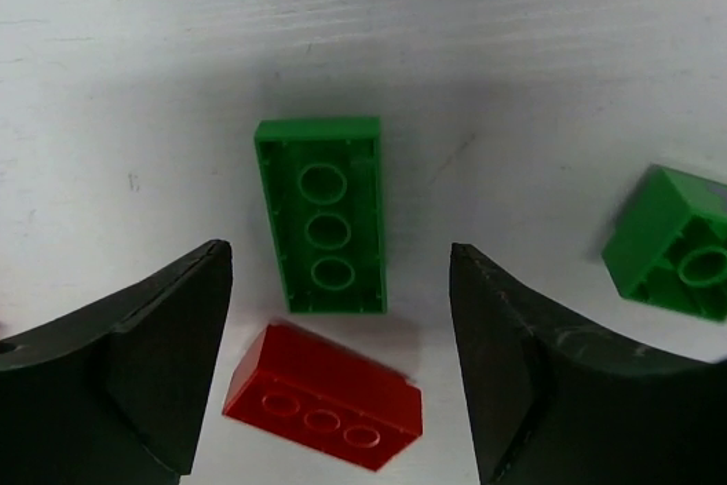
Input: In image terms, which way, right or left, should the gripper shift to go from the green lego seen at 696,243 over to the red lego seen at 304,389?
A. right
B. left
Output: B
Input: Which way would a fan aimed from the red lego seen at 304,389 at the green lego seen at 696,243 push the air, right or left as seen by the camera?
A. right
B. left
Output: A
